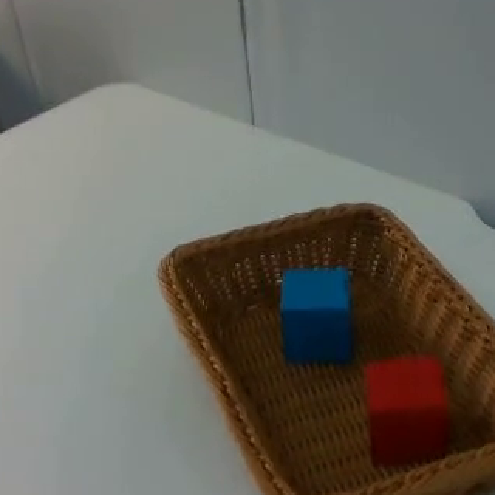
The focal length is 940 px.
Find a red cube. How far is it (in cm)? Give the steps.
Position in the image: (406, 387)
Edges: (369, 414), (447, 405)
Span in the image = √((447 − 369)² + (414 − 405)²) = 79 px
Physical span ≈ 4.9 cm
Depth = focal length × physical span ÷ span in the image = 940 × 4.9 ÷ 79 = 58.3 cm
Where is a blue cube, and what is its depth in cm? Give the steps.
Position in the image: (316, 300)
Edges: (316, 269), (316, 362)
Span in the image = 362 − 269 = 93 px
Physical span ≈ 6.8 cm
Depth = focal length × physical span ÷ span in the image = 940 × 6.8 ÷ 93 = 68.7 cm
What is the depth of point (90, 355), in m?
0.734
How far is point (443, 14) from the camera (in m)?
0.790
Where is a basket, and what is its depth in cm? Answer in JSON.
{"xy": [296, 416], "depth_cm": 65.5}
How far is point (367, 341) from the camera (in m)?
0.715
